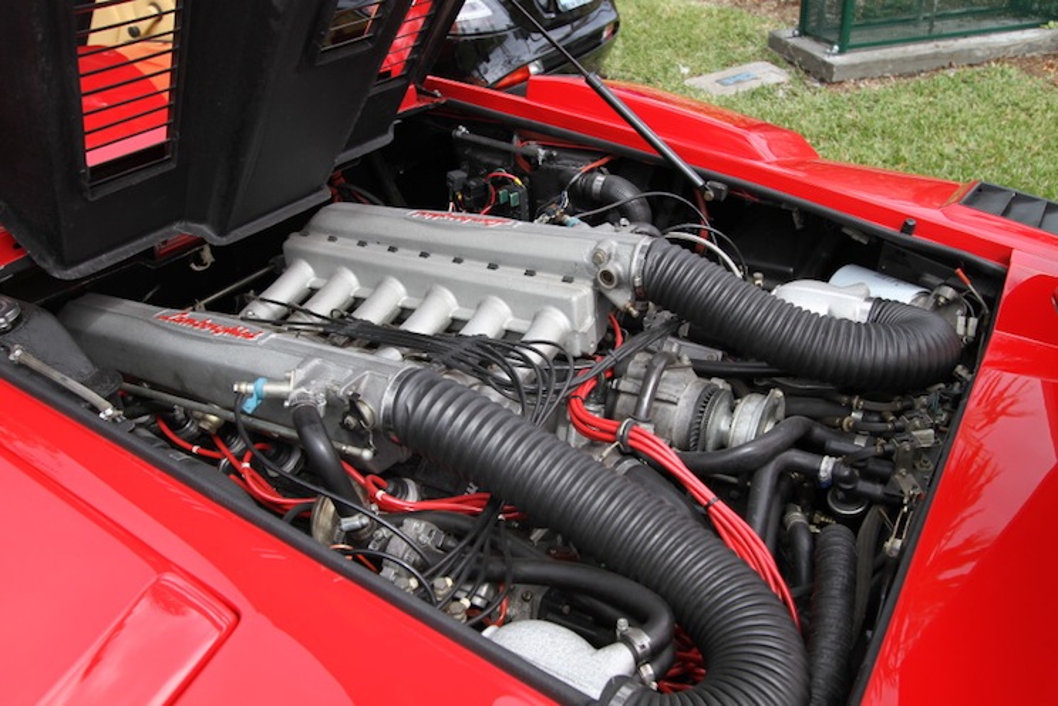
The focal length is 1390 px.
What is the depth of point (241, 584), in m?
1.59
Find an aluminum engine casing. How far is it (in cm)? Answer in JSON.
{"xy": [455, 275], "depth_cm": 223.0}
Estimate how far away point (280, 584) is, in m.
1.60
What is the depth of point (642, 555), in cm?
177.8
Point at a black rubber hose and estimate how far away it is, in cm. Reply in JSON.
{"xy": [799, 329], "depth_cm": 206.1}
